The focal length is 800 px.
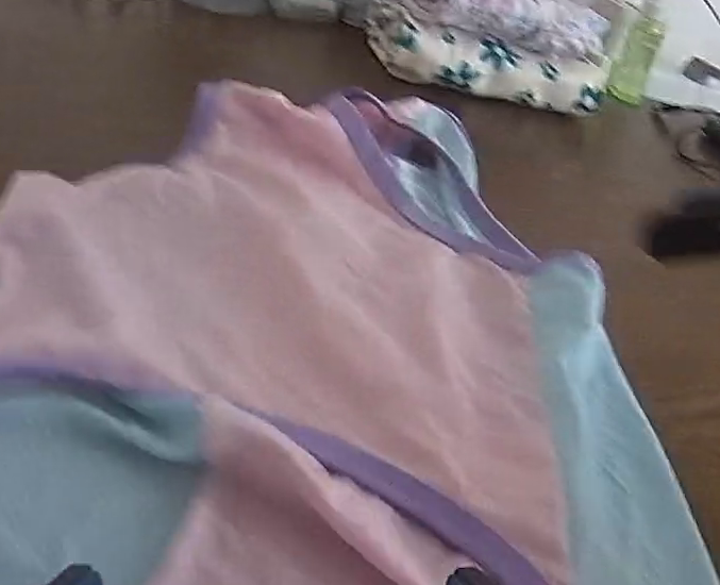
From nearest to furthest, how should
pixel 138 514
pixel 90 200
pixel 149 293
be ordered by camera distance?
pixel 138 514, pixel 149 293, pixel 90 200

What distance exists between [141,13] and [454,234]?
0.386m

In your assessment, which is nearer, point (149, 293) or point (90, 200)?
point (149, 293)

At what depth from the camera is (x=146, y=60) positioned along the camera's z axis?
0.518 m

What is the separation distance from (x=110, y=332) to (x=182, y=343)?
26 millimetres

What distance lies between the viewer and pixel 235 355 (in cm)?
27.3

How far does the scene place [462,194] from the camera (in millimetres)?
413

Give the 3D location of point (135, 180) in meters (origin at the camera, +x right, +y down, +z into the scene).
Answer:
(-0.101, -0.053, 0.350)

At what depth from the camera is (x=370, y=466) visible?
24.6 cm

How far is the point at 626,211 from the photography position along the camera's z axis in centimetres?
49.3

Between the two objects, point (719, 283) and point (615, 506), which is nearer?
point (615, 506)

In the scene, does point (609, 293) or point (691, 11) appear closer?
point (609, 293)

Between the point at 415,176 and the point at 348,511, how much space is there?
0.230 m

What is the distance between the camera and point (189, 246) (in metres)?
0.319

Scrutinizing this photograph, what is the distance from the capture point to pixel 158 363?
260mm

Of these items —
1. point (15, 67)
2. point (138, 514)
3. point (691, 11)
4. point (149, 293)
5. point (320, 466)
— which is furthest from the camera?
point (691, 11)

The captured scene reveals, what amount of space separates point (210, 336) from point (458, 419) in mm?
93

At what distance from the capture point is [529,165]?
51.0cm

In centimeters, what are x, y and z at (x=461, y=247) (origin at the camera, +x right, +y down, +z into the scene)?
(4.7, -2.2, 37.0)

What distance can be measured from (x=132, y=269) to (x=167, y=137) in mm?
146

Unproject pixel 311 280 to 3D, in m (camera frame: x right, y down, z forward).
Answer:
(-0.019, -0.005, 0.317)

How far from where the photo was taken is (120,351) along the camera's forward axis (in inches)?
10.26

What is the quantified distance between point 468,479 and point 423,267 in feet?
0.391
